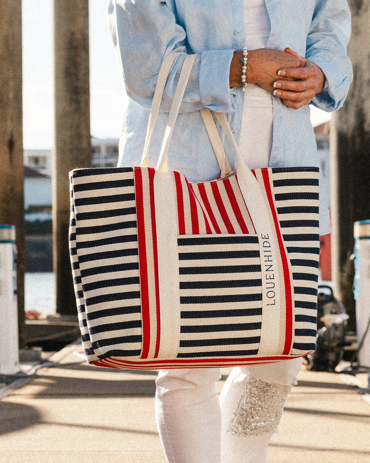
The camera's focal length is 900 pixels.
Estimate depth: the pearl bracelet at 244,69.
Roughly 5.1 ft from the viewpoint.
Quick one: depth of the shirt cuff at 216,80?
Roughly 5.1 ft from the viewpoint.
please estimate depth for the striped canvas tote bag at 194,259
Close to 4.8 ft.
From this vantage point, how far off is the point at 227,15?
Roughly 5.2 ft.
Camera distance of the point at 97,213?
Close to 4.9 ft.
The point at 231,64 — depth?
The depth is 5.1 ft.
What's the straight distance from the pearl bracelet at 244,69 over to the striped canvas tote bag at 194,259?
Roughly 1.2 ft in a straight line.
